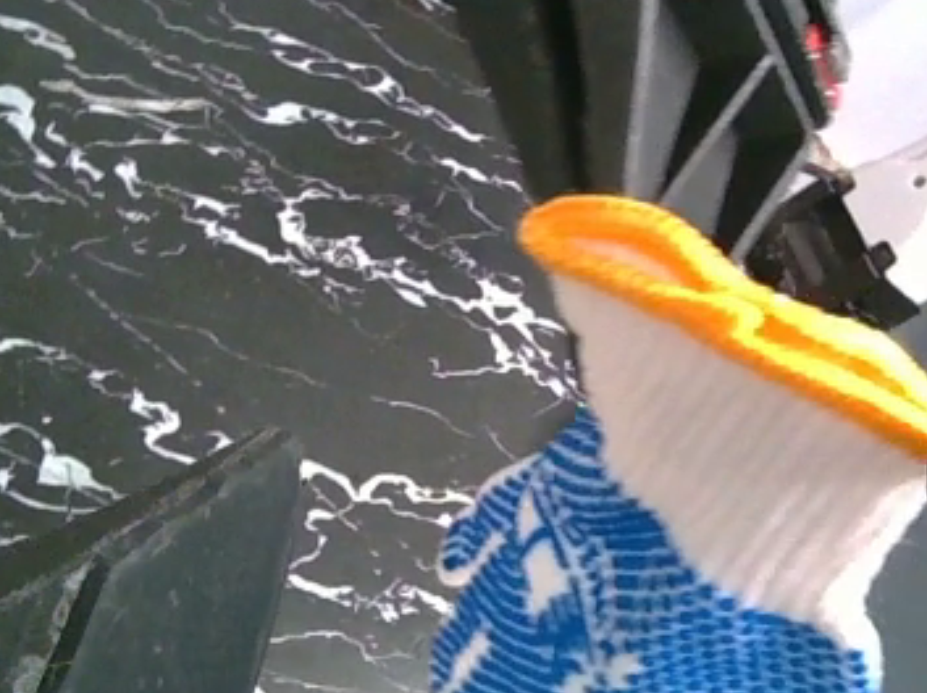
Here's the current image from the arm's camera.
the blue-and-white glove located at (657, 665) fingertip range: 3.6 centimetres.
